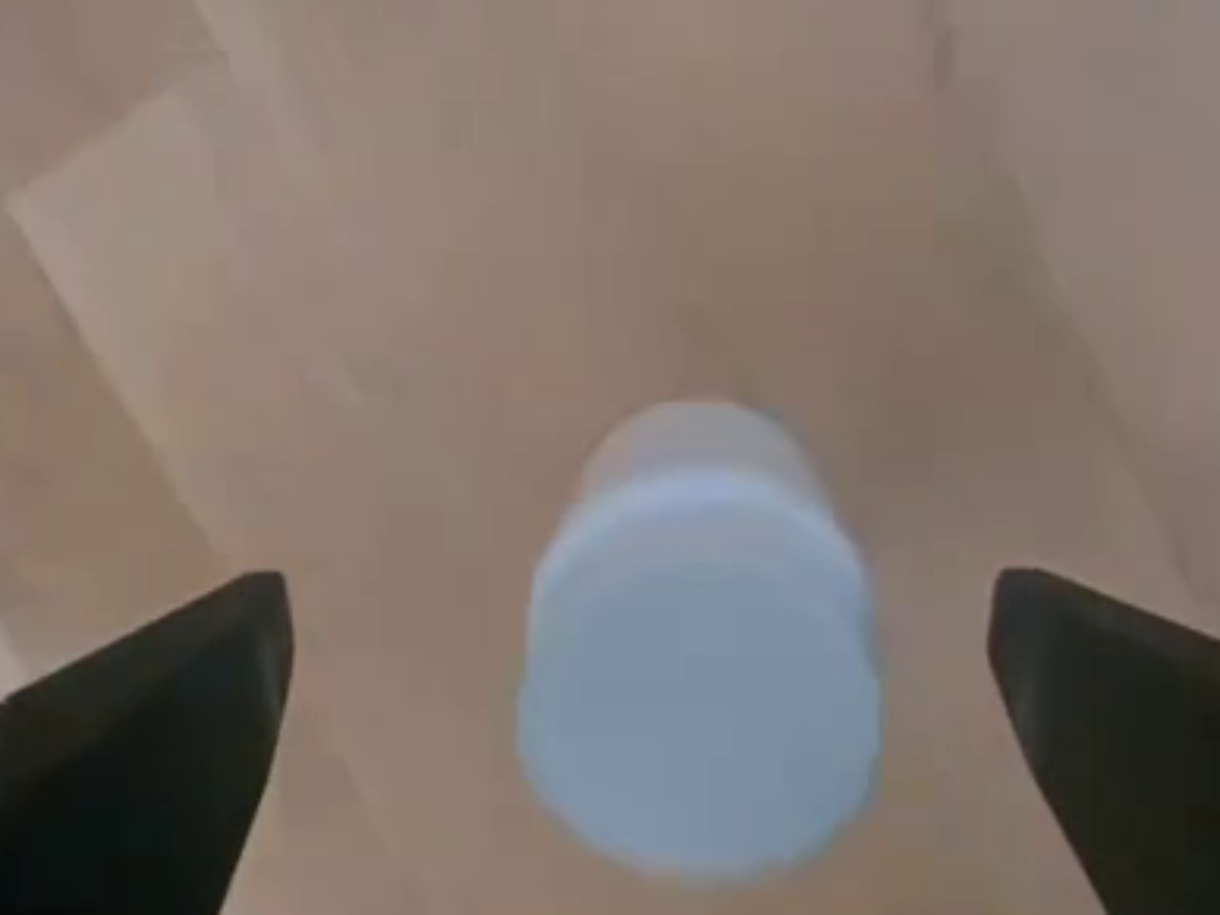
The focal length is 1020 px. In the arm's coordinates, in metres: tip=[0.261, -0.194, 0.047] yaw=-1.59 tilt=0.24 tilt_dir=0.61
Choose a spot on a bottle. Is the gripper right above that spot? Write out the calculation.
Bottle: at (705, 639)
Going straight down, the gripper lands at: (628, 636)
Error right in the picture ≈ 0.008 m
Error up in the picture ≈ 0.002 m
Picture right, in the arm's axes = (cos(yaw), sin(yaw)) = (cos(-1.59), sin(-1.59)) = (-0.019, -1.000)
Picture up, in the arm's axes = (-sin(yaw), cos(yaw)) = (1.000, -0.019)
Move = error right × picture right + error up × picture up = 0.008 × (-0.019, -1.000) + 0.002 × (1.000, -0.019) = (0.002, -0.008) m
Target = tip + move = (0.261, -0.194) + (0.002, -0.008) = (0.263, -0.202) m
Distance to move = √(0.002² + (-0.008)²) = 0.008 m
Lined up (within 0.02 m)? 0.008 < 0.02, so yes
